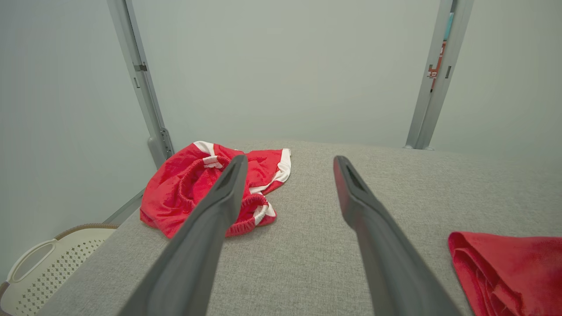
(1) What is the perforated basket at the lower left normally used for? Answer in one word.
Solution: Storage
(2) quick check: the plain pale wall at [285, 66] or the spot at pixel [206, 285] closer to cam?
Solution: spot at pixel [206, 285]
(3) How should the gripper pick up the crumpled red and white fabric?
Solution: Pinch a raised fold of the fabric and lift it slowly so it doesn't slip out.
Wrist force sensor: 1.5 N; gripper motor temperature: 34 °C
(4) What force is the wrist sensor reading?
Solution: 1.5 N
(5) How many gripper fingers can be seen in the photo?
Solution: Two fingers
